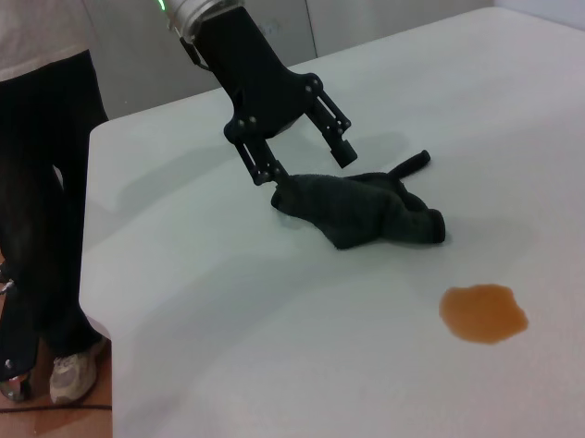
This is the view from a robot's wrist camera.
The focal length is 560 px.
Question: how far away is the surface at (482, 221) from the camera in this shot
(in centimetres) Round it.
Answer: 40 centimetres.

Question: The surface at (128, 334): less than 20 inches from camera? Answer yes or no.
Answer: Yes.

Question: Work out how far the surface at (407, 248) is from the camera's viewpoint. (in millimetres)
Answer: 395 millimetres from the camera.

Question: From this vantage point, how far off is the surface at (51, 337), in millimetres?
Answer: Close to 1421 millimetres.

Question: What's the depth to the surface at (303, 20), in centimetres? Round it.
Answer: About 206 centimetres from the camera.

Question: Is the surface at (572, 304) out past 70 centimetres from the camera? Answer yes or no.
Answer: No.

